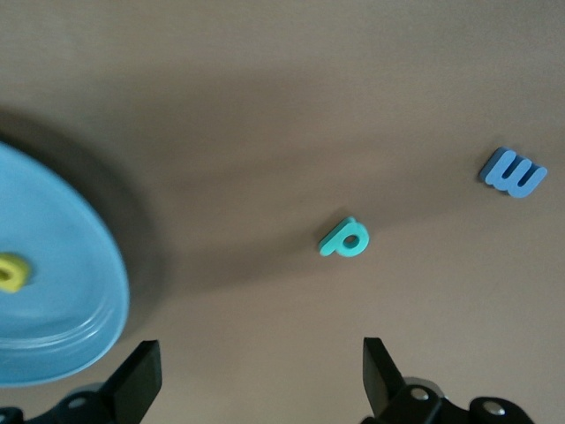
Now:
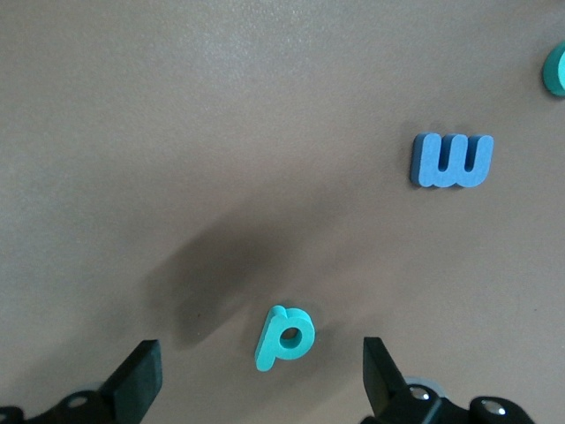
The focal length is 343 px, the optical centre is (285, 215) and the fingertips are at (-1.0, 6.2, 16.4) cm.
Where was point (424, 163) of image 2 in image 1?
[495, 168]
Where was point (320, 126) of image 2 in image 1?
[444, 114]
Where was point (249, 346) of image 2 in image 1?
[319, 235]
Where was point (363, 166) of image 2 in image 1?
[455, 152]
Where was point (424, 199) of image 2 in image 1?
[479, 191]
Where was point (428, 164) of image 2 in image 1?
[497, 170]
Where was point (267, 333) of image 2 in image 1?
[339, 233]
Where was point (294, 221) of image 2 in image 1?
[392, 168]
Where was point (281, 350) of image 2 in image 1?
[340, 247]
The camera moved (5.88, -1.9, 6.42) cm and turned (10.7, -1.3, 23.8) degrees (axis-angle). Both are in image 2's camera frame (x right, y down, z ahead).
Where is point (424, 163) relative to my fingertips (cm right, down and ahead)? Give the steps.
Match in image 1: (495, 168)
Lens distortion: small
Corrected for the turn = (495, 168) rotated by (-10.7, 1.3, -23.8) degrees = (476, 150)
Disparity in x = 476 - 424 = 52 px
Pixels from centre = 476 - 285 = 191 px
Depth = (focal length · move right - pixels from centre · move ahead) / disparity = (343 · 5.88 - 191 · 6.42) / 52 = (2016.84 - 1226.22) / 52 = 790.62 / 52 = 15.2 cm
Right of the camera = (x - centre x) · depth / focal length = (424 - 285) · 15.2 / 343 = 6.2 cm
Down from the camera = (y - centre y) · depth / focal length = (163 - 215) · 15.2 / 343 = -2.3 cm
From the fingertips = (right, down, depth) - fingertips = (6.2, -2.3, 15.2) - (-1.0, 6.2, 16.4) = (7.2, -8.5, -1.2) cm
Would closing now pinch that exact spot? no
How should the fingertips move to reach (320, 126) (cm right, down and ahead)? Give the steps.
Match in image 1: (444, 114)
Lens distortion: small
Corrected for the turn = (444, 114) rotated by (-10.7, 1.3, -23.8) degrees = (405, 124)
Disparity in x = 405 - 320 = 85 px
Pixels from centre = 405 - 285 = 120 px
Depth = (focal length · move right - pixels from centre · move ahead) / disparity = (343 · 5.88 - 120 · 6.42) / 85 = (2016.84 - 770.4) / 85 = 1246.44 / 85 = 14.7 cm
Right of the camera = (x - centre x) · depth / focal length = (320 - 285) · 14.7 / 343 = 1.5 cm
Down from the camera = (y - centre y) · depth / focal length = (126 - 215) · 14.7 / 343 = -3.8 cm
From the fingertips = (right, down, depth) - fingertips = (1.5, -3.8, 14.7) - (-1.0, 6.2, 16.4) = (2.5, -10.0, -1.7) cm
Would closing now pinch that exact spot? no
